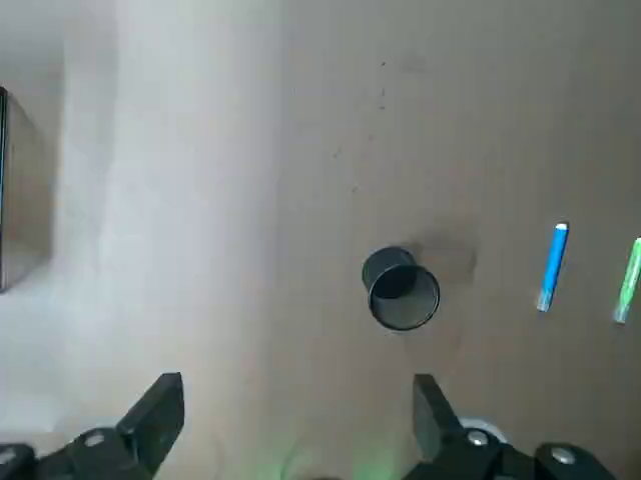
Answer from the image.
So how far away from us is the spot at pixel (97, 188) in this picture?
54.4 centimetres
So how far away from us is the spot at pixel (354, 50) in this picture?
50.7 centimetres
So how far away from us is the spot at pixel (545, 449) in this picture?
9.2 centimetres
So how far away from us is the spot at pixel (210, 418) in this picture?
63.1 centimetres
